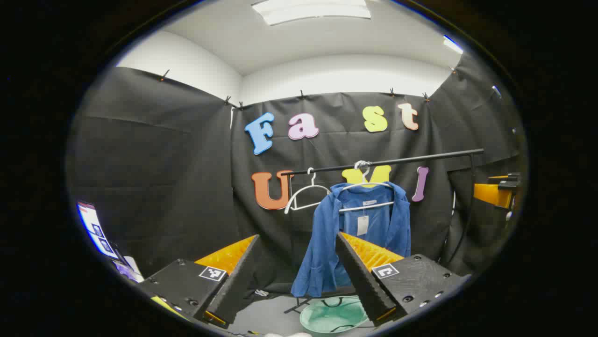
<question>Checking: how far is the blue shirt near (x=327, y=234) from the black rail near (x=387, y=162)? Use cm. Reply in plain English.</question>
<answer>Around 34.2 cm, point to point.</answer>
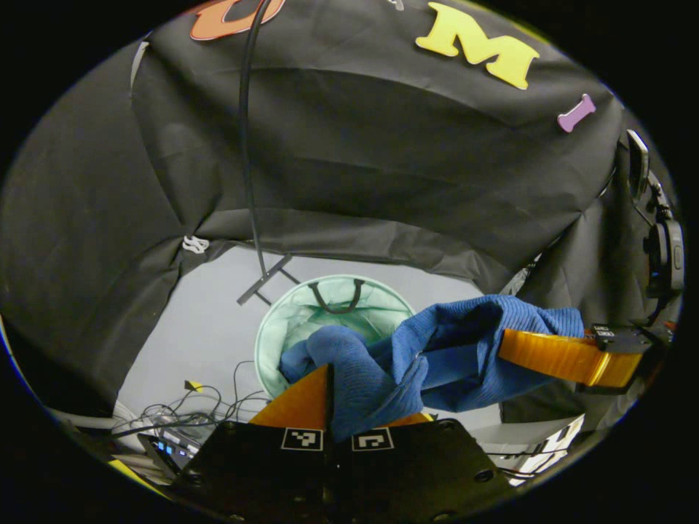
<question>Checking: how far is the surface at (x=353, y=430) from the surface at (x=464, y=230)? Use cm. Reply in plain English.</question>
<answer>Around 87.1 cm, point to point.</answer>
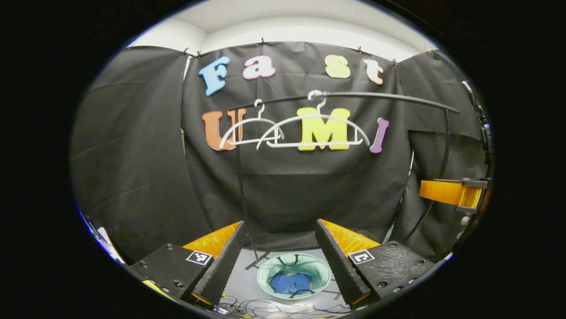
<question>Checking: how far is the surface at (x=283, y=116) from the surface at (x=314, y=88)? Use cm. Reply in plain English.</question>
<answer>Around 28.0 cm, point to point.</answer>
